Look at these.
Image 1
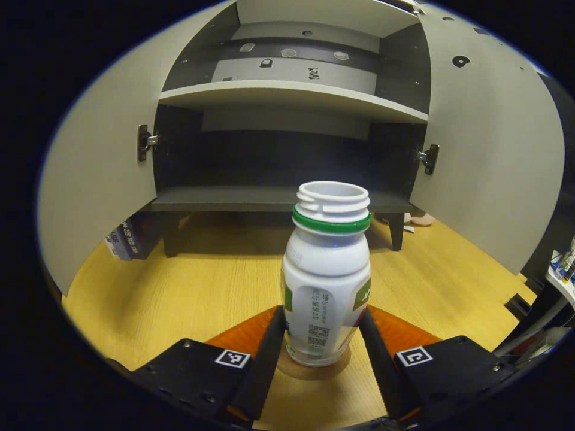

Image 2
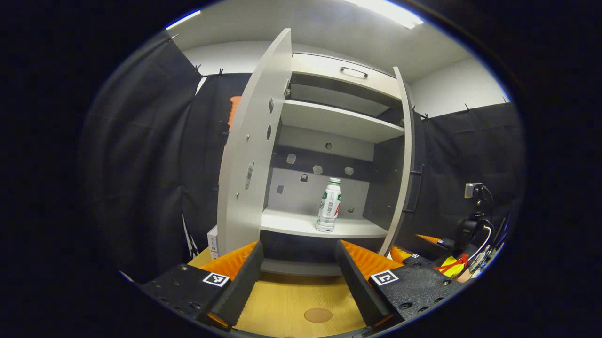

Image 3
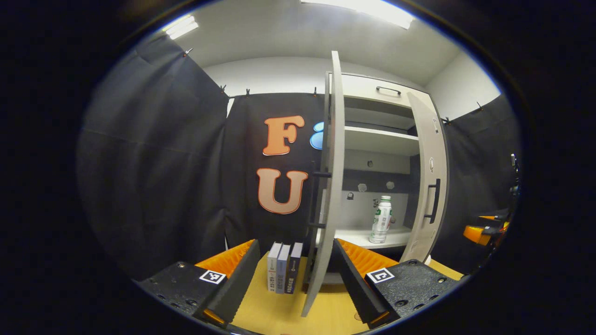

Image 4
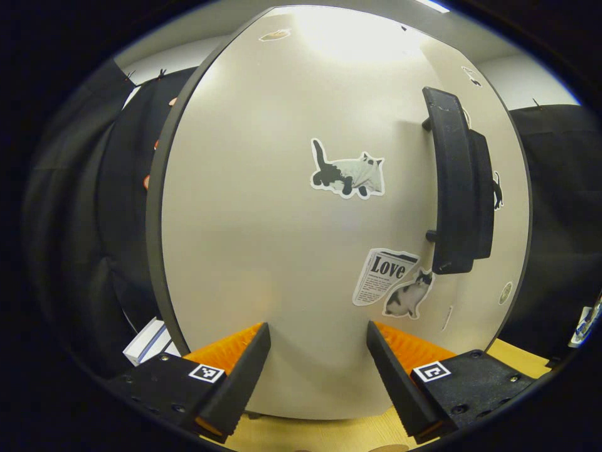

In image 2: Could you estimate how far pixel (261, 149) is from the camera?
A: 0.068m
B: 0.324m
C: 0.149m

B: 0.324m

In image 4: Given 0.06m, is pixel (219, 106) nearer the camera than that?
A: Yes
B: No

B: No

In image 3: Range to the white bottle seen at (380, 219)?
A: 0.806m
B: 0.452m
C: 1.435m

B: 0.452m

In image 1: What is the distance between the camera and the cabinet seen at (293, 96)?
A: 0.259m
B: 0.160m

A: 0.259m

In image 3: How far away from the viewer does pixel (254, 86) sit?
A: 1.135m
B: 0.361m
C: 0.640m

A: 1.135m

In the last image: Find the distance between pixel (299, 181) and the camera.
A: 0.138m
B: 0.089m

A: 0.138m

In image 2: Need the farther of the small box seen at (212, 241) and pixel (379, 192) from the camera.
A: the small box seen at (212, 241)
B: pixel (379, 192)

B: pixel (379, 192)

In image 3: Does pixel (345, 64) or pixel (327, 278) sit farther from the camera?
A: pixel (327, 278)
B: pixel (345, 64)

B: pixel (345, 64)

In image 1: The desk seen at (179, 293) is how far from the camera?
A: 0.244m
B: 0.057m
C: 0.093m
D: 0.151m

A: 0.244m

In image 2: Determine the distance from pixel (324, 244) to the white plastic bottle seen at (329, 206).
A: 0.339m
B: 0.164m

A: 0.339m

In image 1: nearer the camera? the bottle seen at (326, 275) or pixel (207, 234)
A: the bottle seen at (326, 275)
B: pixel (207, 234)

A: the bottle seen at (326, 275)

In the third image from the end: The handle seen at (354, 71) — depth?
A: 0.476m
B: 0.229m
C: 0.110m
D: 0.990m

A: 0.476m

